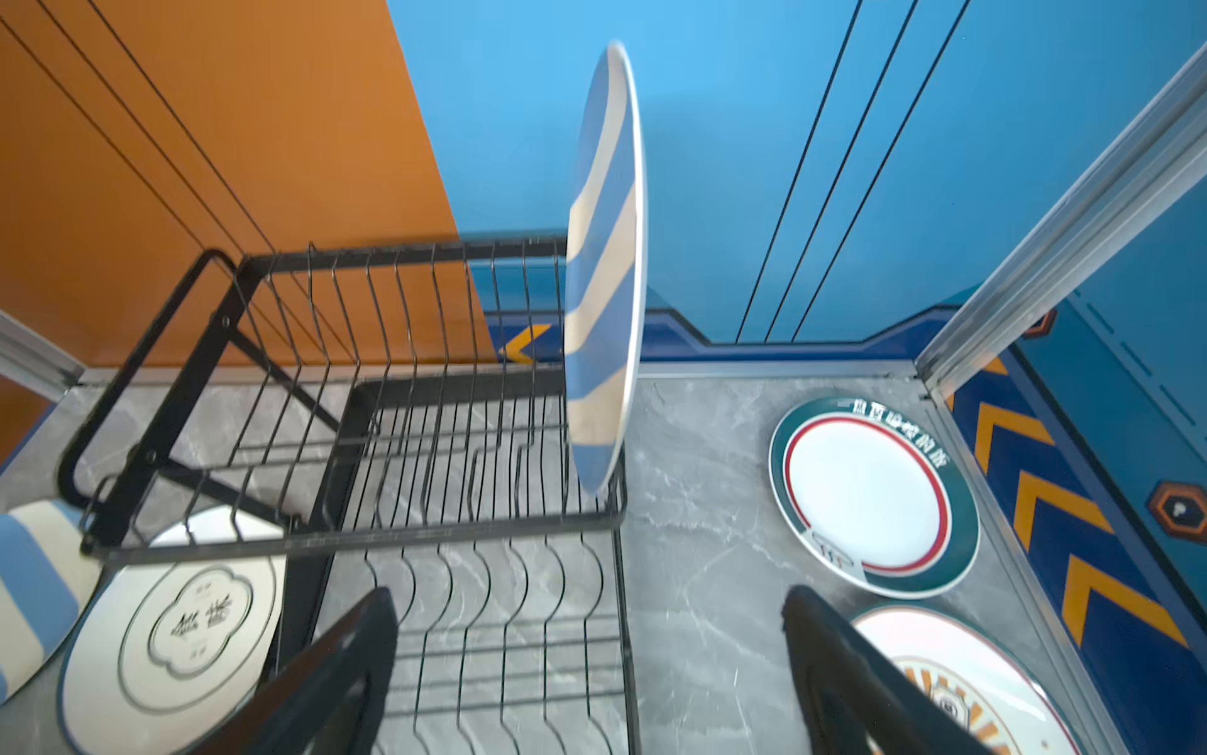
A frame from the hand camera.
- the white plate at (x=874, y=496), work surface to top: 2.1 centimeters
